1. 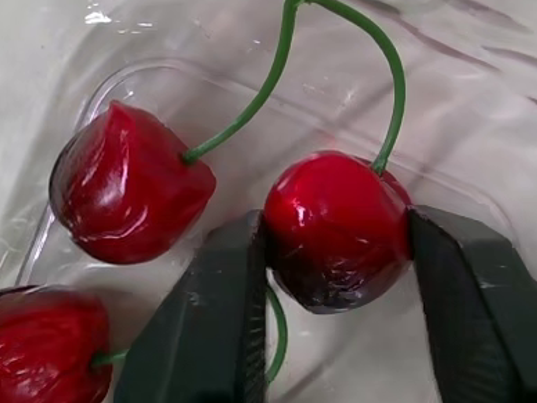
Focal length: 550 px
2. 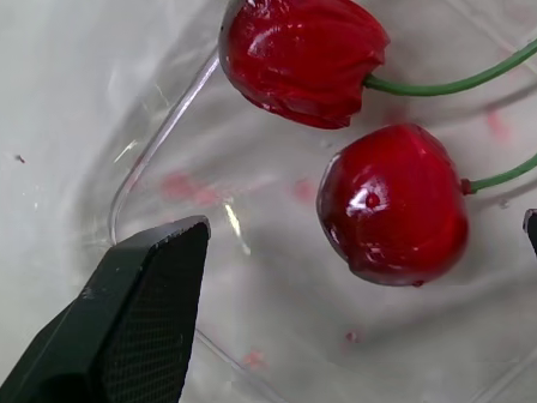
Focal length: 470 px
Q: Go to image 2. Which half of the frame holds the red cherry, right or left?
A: right
